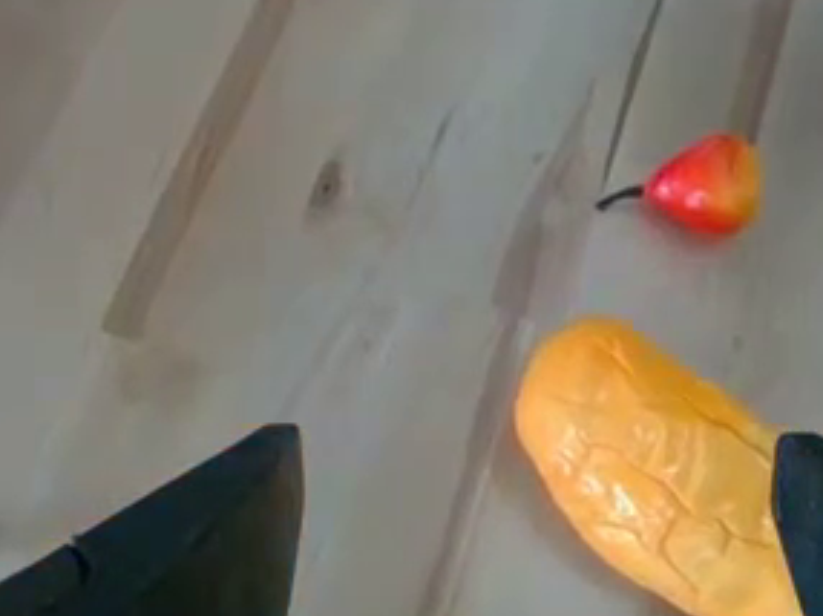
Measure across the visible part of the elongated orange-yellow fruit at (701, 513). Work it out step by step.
True size ≈ 5.1 cm
Endpoints: (646, 589), (766, 424)
Size in pixels = √((766 - 646)² + (589 - 424)²) = 204 px
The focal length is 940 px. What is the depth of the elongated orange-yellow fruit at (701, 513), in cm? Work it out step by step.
Depth = focal length × true size / size in pixels = 940 × 5.1 / 204 = 23.5 cm
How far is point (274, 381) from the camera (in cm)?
27.7
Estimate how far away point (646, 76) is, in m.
0.32
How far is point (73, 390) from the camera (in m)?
0.27
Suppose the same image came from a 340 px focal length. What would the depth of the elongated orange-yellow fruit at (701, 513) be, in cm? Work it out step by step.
Depth = focal length × true size / size in pixels = 340 × 5.1 / 204 = 8.5 cm
